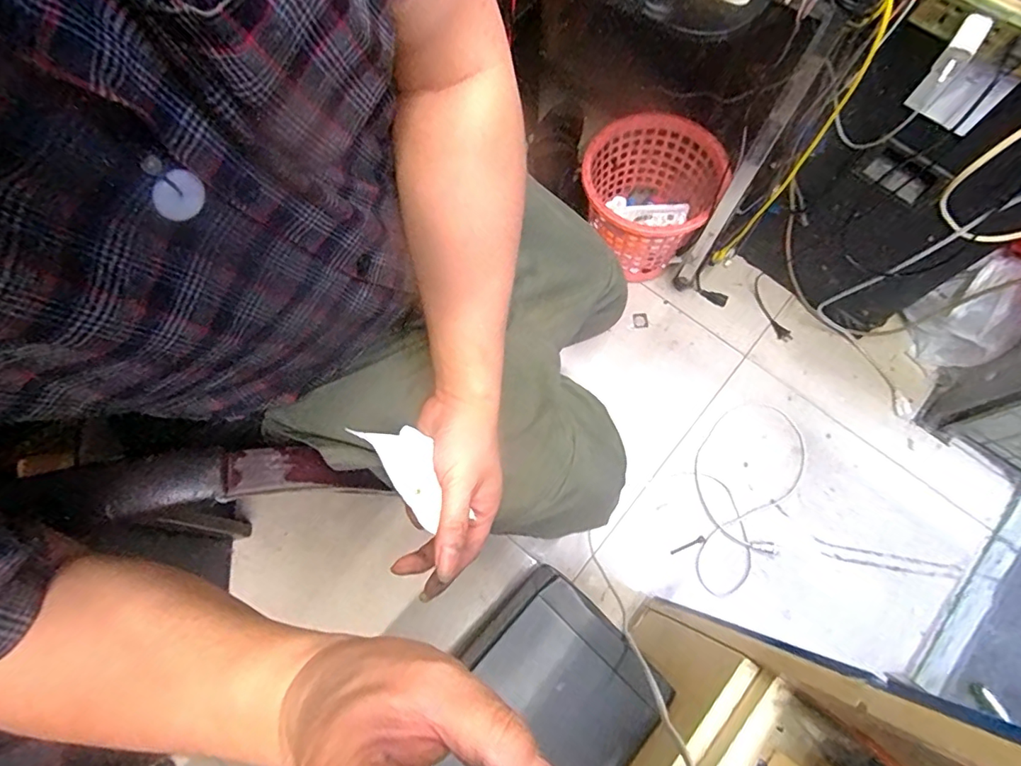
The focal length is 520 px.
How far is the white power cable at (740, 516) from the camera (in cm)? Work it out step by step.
Edge pixels: (768, 404), (709, 594)
True span ≈ 39.1 cm
Span in the image = √((768 - 709)² + (594 - 404)²) = 199 px
Distance from the camera = focal length · true span / span in the image = 520 · 39.1 / 199 = 102.2 cm
